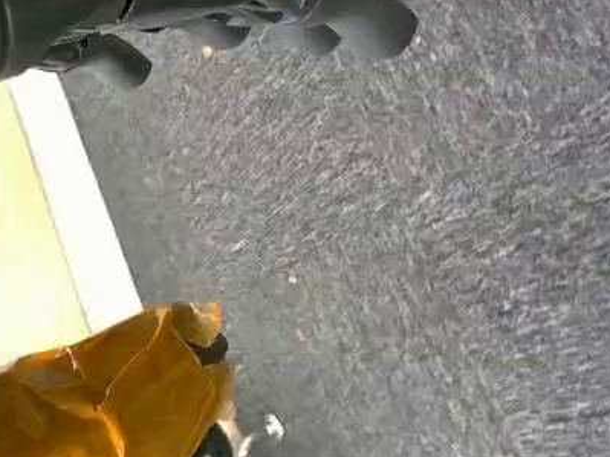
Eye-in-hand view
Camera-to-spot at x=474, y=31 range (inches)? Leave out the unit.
26.4
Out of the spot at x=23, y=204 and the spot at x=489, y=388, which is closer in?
spot at x=489, y=388
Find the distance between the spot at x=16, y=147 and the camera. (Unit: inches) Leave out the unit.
56.7
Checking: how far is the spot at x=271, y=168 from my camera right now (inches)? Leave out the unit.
38.6
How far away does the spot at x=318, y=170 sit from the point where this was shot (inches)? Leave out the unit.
35.6
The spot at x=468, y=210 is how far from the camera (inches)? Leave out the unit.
28.7
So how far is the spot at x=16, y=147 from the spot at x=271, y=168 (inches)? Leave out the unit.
30.3
